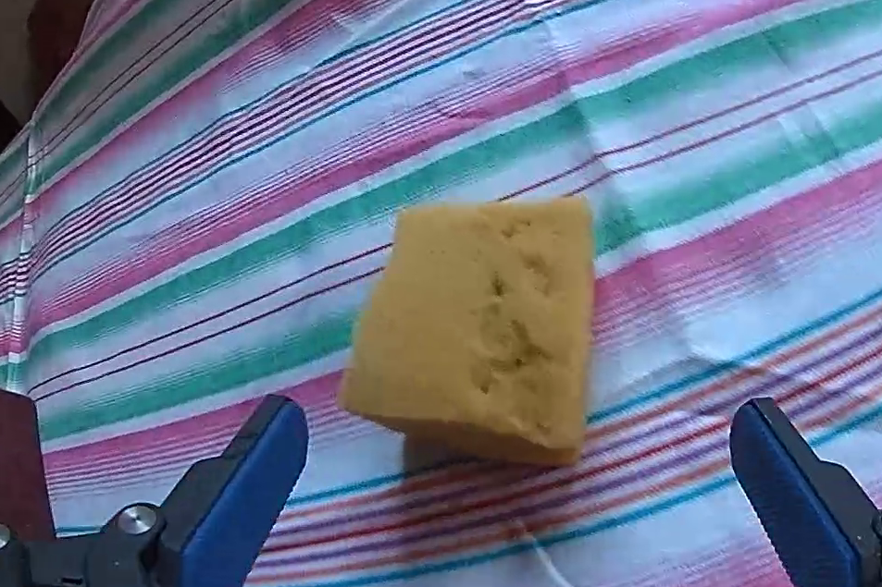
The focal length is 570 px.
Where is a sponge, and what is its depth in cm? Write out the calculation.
Pixel: (480, 329)
Endpoints: (359, 315), (591, 333)
Size in the image = √((591 − 359)² + (333 − 315)²) = 233 px
True size ≈ 6.0 cm
Distance = focal length × true size ÷ size in the image = 570 × 6.0 ÷ 233 = 14.7 cm
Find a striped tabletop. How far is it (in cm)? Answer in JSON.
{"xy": [799, 56], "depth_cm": 18.2}
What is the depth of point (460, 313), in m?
0.14
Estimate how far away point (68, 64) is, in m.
0.29
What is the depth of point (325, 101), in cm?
23.2
